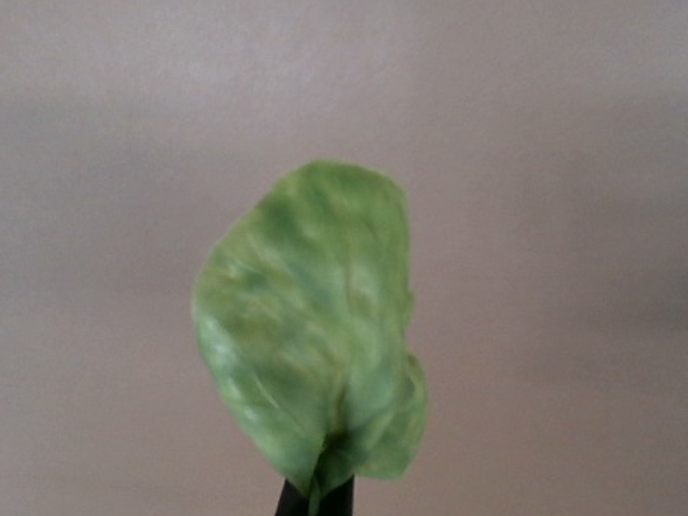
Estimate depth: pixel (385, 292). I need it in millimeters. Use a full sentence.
Measured from the camera, pixel (385, 292) is 124 mm away.

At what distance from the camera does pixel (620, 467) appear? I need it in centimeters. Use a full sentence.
The distance from the camera to pixel (620, 467) is 41.5 cm.

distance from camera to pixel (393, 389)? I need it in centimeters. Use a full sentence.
The distance between the lens and pixel (393, 389) is 13.1 cm.

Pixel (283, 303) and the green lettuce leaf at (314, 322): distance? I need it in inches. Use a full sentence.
The green lettuce leaf at (314, 322) lies at a distance from pixel (283, 303) of about 0.3 in.

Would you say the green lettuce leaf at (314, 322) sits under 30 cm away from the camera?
Yep

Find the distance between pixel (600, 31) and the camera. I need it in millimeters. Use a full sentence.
The range from the camera to pixel (600, 31) is 348 mm.

